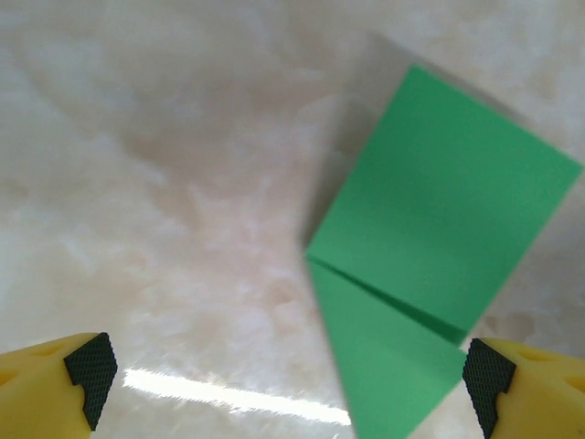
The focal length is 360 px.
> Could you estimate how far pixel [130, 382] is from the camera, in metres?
0.162
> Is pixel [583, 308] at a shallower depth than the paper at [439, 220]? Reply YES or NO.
NO
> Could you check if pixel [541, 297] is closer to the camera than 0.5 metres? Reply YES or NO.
YES
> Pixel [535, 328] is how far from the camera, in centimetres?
22.3
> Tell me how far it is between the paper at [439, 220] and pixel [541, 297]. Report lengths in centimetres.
11.6
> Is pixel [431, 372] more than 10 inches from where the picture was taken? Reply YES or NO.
NO
